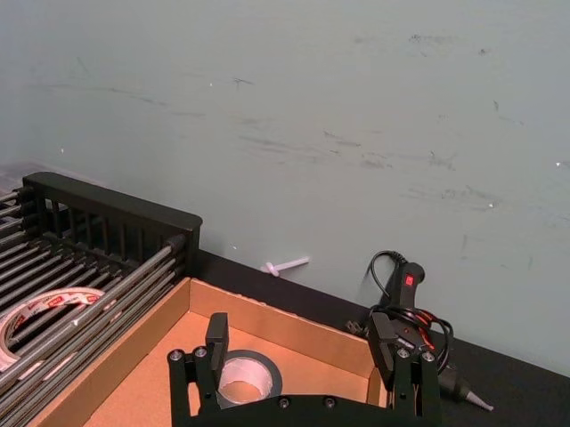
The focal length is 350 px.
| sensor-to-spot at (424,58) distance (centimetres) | 31.3 |
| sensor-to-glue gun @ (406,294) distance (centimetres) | 34.6 |
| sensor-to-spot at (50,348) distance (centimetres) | 21.1 |
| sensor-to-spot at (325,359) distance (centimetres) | 32.7 |
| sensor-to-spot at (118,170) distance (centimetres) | 49.1 |
